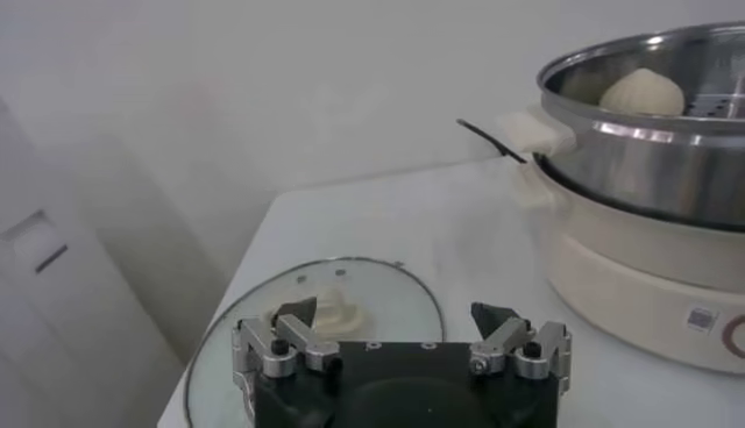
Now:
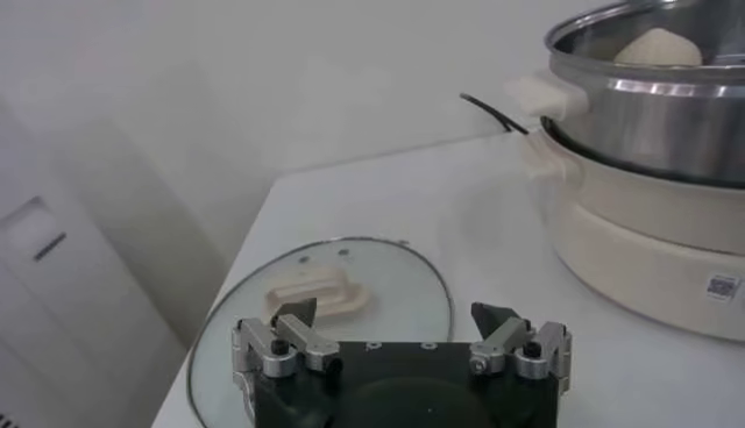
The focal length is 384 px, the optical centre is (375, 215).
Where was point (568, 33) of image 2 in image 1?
[559, 70]
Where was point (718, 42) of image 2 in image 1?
[699, 81]
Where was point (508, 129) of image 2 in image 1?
[503, 153]
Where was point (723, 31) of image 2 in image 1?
[705, 72]
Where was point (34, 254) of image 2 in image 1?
[35, 265]
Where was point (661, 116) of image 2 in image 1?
[643, 159]
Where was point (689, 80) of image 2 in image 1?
[668, 128]
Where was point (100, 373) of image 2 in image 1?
[95, 387]
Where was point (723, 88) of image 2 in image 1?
[699, 138]
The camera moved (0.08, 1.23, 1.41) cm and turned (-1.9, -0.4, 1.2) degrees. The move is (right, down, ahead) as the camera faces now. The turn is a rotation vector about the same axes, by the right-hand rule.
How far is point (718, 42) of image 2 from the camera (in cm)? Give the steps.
Match in image 1: (699, 81)
Lens distortion: small
Corrected for the turn = (699, 81) rotated by (1.9, 0.4, -1.2) degrees = (705, 59)
Parallax in y = 59 - 42 = 17 px
Pixels from centre = 59 - 215 = -156 px
Depth = (focal length · move down - pixels from centre · move ahead) / parallax = (384 · 1.23 - (-156) · 1.41) / 17 = (472.32 - (-219.96)) / 17 = 692.28 / 17 = 40.7 cm
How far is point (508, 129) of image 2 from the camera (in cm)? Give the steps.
Match in image 1: (503, 153)
Lens distortion: small
Corrected for the turn = (503, 153) rotated by (1.9, 0.4, -1.2) degrees = (505, 137)
Parallax in y = 137 - 129 = 8 px, too small to triangulate
Estimated depth ≈ 70.4 cm
